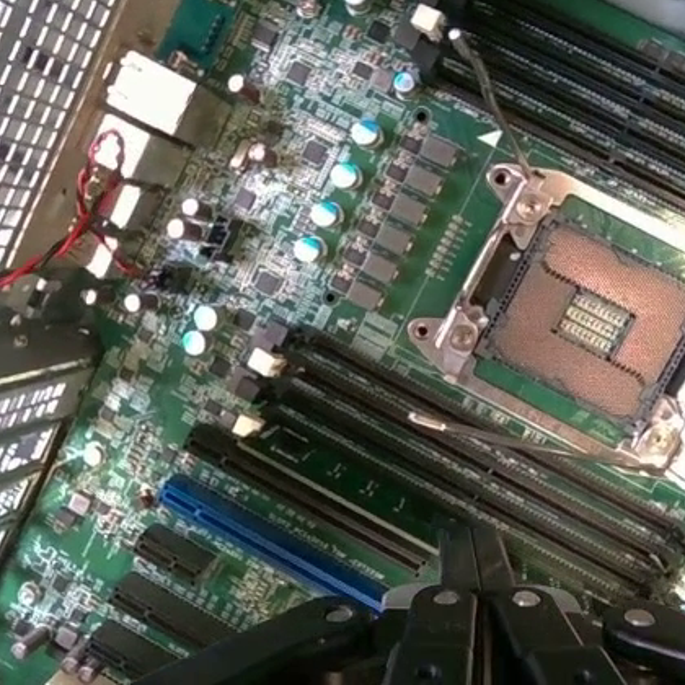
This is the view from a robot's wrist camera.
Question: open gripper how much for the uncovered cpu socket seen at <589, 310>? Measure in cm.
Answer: about 6 cm

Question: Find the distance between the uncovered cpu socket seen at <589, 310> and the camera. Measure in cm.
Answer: about 21 cm

